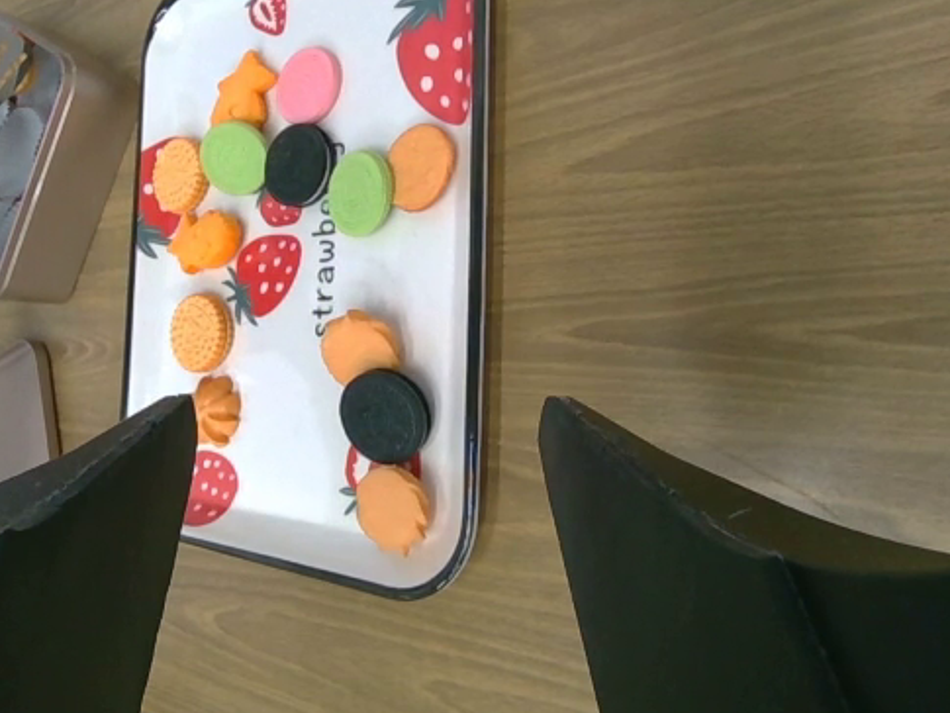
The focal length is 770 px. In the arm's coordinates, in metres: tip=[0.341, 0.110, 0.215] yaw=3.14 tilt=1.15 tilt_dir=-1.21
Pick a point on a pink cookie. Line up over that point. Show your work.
Pink cookie: at (310, 81)
Going straight down, the gripper lands at: (676, 385)
Error right in the image ~ -0.187 m
Error up in the image ~ 0.173 m
Image right, in the arm's axes = (cos(yaw), sin(yaw)) = (cos(3.14), sin(3.14)) = (-1.000, 0.002)
Image up, in the arm's axes = (-sin(yaw), cos(yaw)) = (-0.002, -1.000)
Move = error right * image right + error up * image up = -0.187 * (-1.000, 0.002) + 0.173 * (-0.002, -1.000) = (0.187, -0.173) m
New position = tip + move = (0.341, 0.110) + (0.187, -0.173) = (0.528, -0.063) m
Length of the move = sqrt(0.187**2 + (-0.173)**2) = 0.255 m
Lined up already (within 0.02 m)? 0.255 >= 0.02, so no
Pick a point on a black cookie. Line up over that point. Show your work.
Black cookie: at (384, 410)
Going straight down, the gripper lands at: (676, 385)
Error right in the image ~ -0.128 m
Error up in the image ~ -0.010 m
Image right, in the arm's axes = (cos(yaw), sin(yaw)) = (cos(3.14), sin(3.14)) = (-1.000, 0.002)
Image up, in the arm's axes = (-sin(yaw), cos(yaw)) = (-0.002, -1.000)
Move = error right * image right + error up * image up = -0.128 * (-1.000, 0.002) + (-0.010) * (-0.002, -1.000) = (0.128, 0.010) m
New position = tip + move = (0.341, 0.110) + (0.128, 0.010) = (0.469, 0.120) m
Length of the move = sqrt(0.128**2 + 0.010**2) = 0.128 m
Lined up already (within 0.02 m)? 0.128 >= 0.02, so no
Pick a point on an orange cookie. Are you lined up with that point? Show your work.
Orange cookie: at (200, 332)
Going straight down, the gripper lands at: (676, 385)
Error right in the image ~ -0.272 m
Error up in the image ~ 0.036 m
Image right, in the arm's axes = (cos(yaw), sin(yaw)) = (cos(3.14), sin(3.14)) = (-1.000, 0.002)
Image up, in the arm's axes = (-sin(yaw), cos(yaw)) = (-0.002, -1.000)
Move = error right * image right + error up * image up = -0.272 * (-1.000, 0.002) + 0.036 * (-0.002, -1.000) = (0.272, -0.037) m
New position = tip + move = (0.341, 0.110) + (0.272, -0.037) = (0.613, 0.073) m
Length of the move = sqrt(0.272**2 + (-0.037)**2) = 0.275 m
Lined up (within 0.02 m)? 0.275 >= 0.02, so no
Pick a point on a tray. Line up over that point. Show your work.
Tray: at (420, 273)
Going straight down, the gripper lands at: (676, 385)
Error right in the image ~ -0.119 m
Error up in the image ~ 0.057 m
Image right, in the arm's axes = (cos(yaw), sin(yaw)) = (cos(3.14), sin(3.14)) = (-1.000, 0.002)
Image up, in the arm's axes = (-sin(yaw), cos(yaw)) = (-0.002, -1.000)
Move = error right * image right + error up * image up = -0.119 * (-1.000, 0.002) + 0.057 * (-0.002, -1.000) = (0.119, -0.057) m
New position = tip + move = (0.341, 0.110) + (0.119, -0.057) = (0.460, 0.053) m
Length of the move = sqrt(0.119**2 + (-0.057)**2) = 0.132 m
Lined up already (within 0.02 m)? 0.132 >= 0.02, so no
